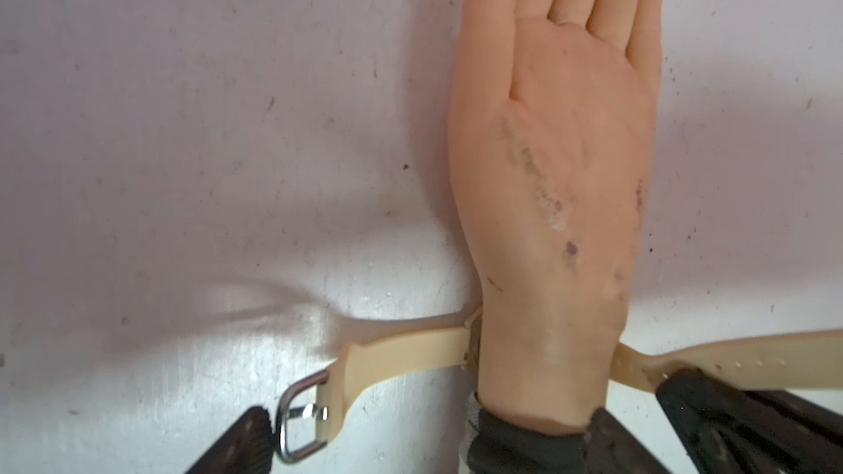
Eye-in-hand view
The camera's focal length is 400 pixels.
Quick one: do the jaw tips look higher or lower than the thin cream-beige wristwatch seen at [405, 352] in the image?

The jaw tips are lower in the image.

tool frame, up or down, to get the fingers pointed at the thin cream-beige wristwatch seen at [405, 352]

Shift down.

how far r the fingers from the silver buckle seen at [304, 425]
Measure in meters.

Looks like 0.056 m.

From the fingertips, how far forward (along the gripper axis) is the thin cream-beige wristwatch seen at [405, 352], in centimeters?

That'd be 4.4 cm.

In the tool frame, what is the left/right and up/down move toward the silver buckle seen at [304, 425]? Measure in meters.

The gripper should go 0.038 m left and 0.032 m down.

